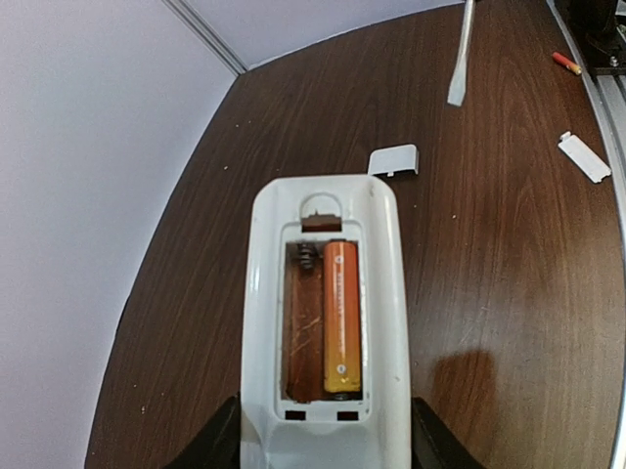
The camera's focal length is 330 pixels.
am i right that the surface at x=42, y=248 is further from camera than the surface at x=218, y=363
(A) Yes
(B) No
A
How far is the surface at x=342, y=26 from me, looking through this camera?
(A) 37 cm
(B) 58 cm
B
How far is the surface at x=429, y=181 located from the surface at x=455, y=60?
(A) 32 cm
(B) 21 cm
B
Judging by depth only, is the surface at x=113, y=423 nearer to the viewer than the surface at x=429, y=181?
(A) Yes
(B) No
B
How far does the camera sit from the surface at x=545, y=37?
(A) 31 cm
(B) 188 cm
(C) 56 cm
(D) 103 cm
A
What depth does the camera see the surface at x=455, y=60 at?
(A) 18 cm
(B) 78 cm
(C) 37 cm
C
